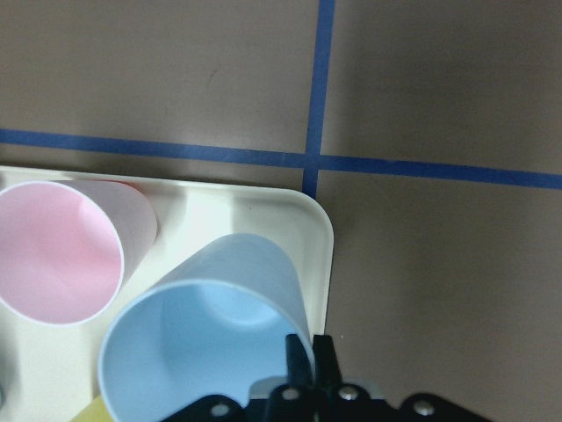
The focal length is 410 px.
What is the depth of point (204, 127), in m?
0.273
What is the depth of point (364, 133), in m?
0.272
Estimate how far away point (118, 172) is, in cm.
28.1
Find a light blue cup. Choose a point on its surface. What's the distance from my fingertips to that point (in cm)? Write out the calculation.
Where the fingertips would meet: at (314, 358), depth ≈ 16.0 cm
Light blue cup: at (204, 334), depth ≈ 19.8 cm
Ahead = object depth - fingertip depth = 19.8 - 16.0 = 3.8 cm
Right of the fingertips ≈ -5.1 cm
Down from the fingertips ≈ 0.2 cm
Total distance = √(ahead² + right² + down²) = √(3.8² + (-5.1)² + 0.2²) = 6.4 cm
